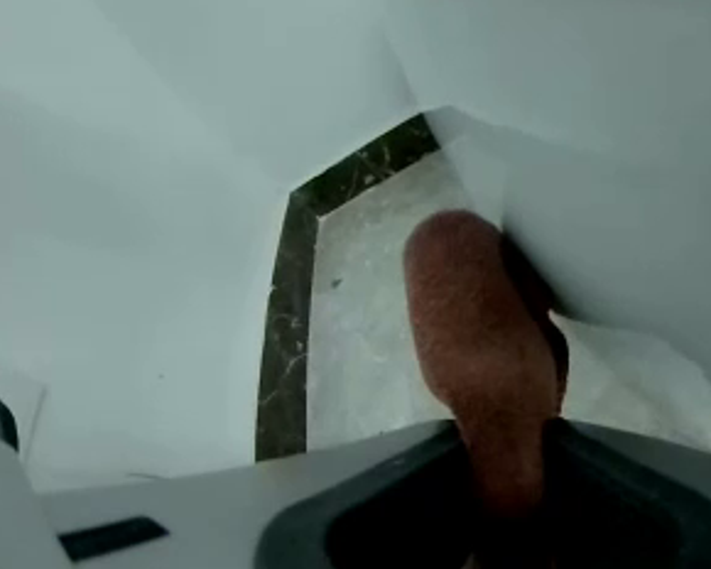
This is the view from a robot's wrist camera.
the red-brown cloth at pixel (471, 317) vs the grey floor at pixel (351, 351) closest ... red-brown cloth
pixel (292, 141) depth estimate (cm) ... 76.1
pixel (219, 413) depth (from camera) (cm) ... 53.8
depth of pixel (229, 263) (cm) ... 67.9
